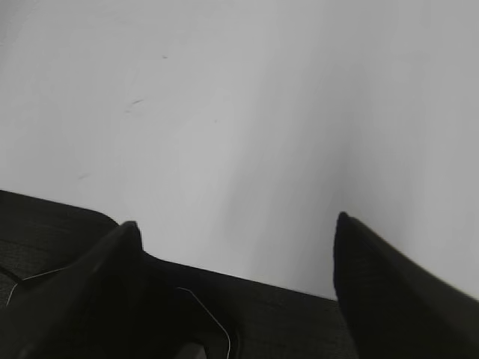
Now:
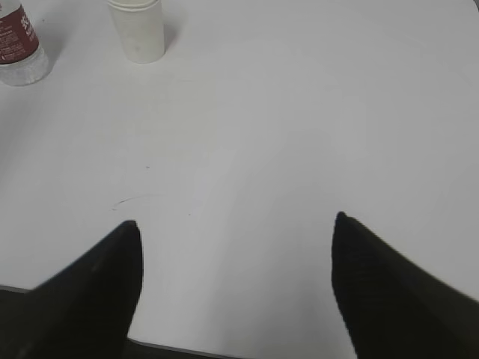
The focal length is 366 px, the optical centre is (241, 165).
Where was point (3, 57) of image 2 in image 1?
out of view
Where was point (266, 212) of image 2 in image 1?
[305, 117]
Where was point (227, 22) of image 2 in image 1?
out of view
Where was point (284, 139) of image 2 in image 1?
[337, 14]
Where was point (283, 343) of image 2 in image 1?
[312, 272]
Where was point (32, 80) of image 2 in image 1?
out of view
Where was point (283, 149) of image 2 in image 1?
[335, 29]
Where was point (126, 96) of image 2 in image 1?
out of view
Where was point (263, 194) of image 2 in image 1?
[303, 94]
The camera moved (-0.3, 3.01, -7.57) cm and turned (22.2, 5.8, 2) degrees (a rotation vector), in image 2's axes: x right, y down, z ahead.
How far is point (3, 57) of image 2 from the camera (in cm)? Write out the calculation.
In image 1: out of view, so can't triangulate
Estimated depth: about 43.8 cm
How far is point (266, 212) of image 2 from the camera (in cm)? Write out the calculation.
In image 1: (305, 117)
Lens distortion: small
Without the rotation = (305, 117) rotated by (-22.2, -5.8, -2) degrees = (269, 259)
Parallax in y = 259 - 212 = 47 px
Pixels from centre = 259 - 165 = 94 px
Depth = (focal length * move down - pixels from centre * move ahead) / parallax = (366 * 3.01 - 94 * (-7.57)) / 47 = (1101.66 - (-711.58)) / 47 = 1813.24 / 47 = 38.6 cm
